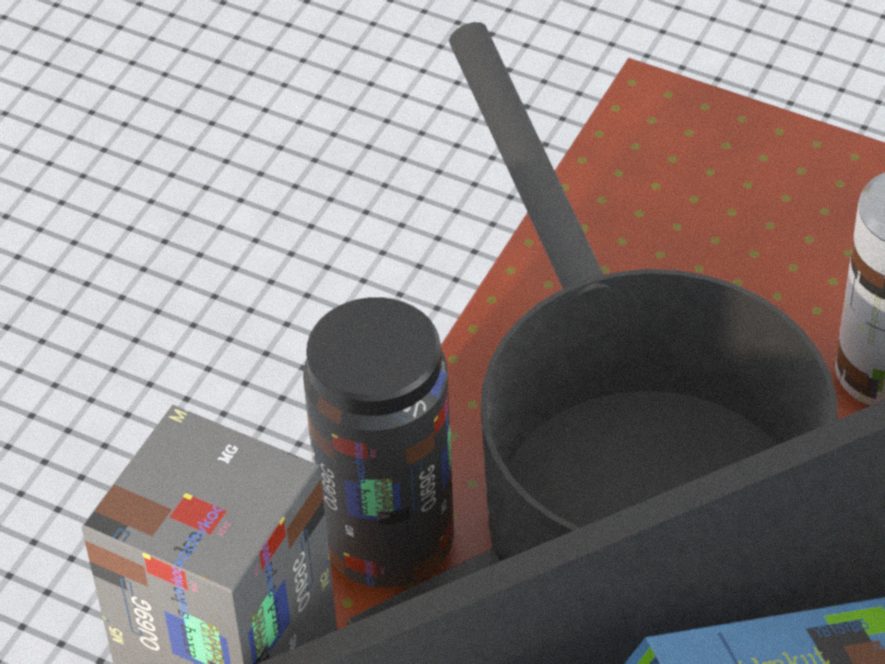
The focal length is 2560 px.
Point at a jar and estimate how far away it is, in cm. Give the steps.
Location: (381, 440)
Edges: (311, 445), (450, 439)
Size in pixels = √((450 − 311)² + (445 − 439)²) = 139 px
True size ≈ 6.6 cm
Depth = focal length × true size ÷ size in pixels = 2560 × 6.6 ÷ 139 = 121.6 cm
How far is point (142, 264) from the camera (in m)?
2.402
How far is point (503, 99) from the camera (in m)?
1.323
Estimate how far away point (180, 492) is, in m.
1.039
